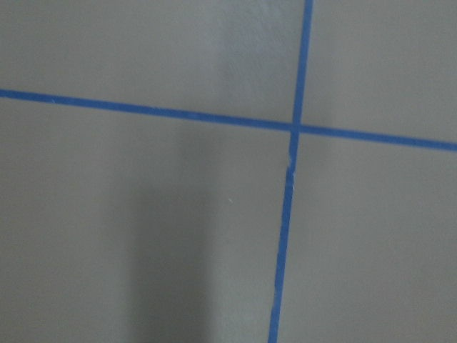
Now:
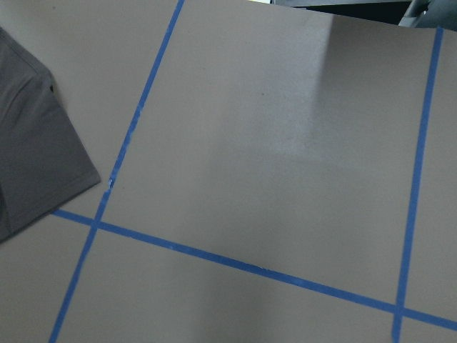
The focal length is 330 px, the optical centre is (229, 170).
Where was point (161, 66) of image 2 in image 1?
out of view
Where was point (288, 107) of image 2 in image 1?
out of view
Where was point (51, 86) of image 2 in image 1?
out of view
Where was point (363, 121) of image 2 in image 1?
out of view
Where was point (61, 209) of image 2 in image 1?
out of view
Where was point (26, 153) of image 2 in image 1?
out of view
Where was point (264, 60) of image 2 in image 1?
out of view
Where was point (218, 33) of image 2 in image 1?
out of view
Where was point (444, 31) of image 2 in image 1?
out of view
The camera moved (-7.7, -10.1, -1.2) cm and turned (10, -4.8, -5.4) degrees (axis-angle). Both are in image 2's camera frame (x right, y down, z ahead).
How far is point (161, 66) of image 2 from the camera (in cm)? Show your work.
In image 1: out of view, so can't triangulate
Depth by eye ≈ 51.8 cm
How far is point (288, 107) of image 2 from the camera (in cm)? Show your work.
In image 1: out of view, so can't triangulate
Depth by eye ≈ 48.2 cm
